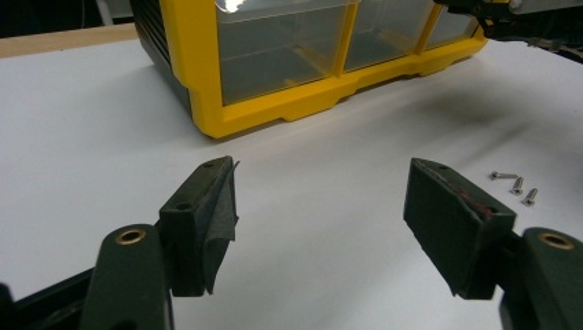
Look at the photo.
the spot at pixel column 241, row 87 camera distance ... 0.222 m.
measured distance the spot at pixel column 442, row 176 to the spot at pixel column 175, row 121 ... 0.219 m.
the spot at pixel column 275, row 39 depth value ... 0.212 m.
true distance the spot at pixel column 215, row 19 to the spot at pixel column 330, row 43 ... 0.113 m.
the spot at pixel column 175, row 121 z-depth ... 0.249 m.
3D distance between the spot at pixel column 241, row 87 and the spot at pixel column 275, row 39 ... 0.042 m.
